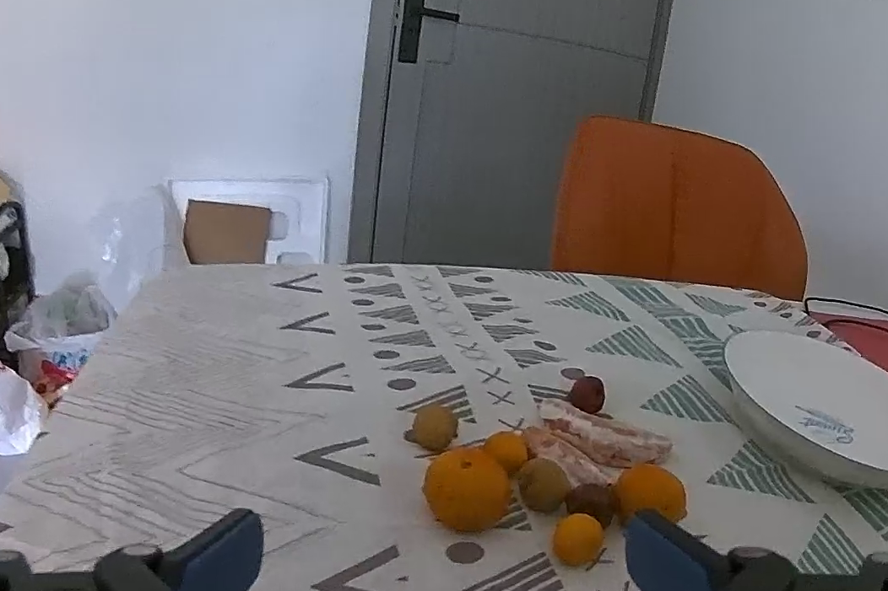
- Work out which of the small orange fruit @ 465,488 and the white round plate @ 817,400 is closer to the camera.
- The small orange fruit is the nearer one.
- how wide the small orange fruit @ 465,488 is?
- About 40 mm, judging by the image.
- Find the distance between the small orange fruit @ 465,488 and the white round plate @ 817,400.
- approx 343 mm
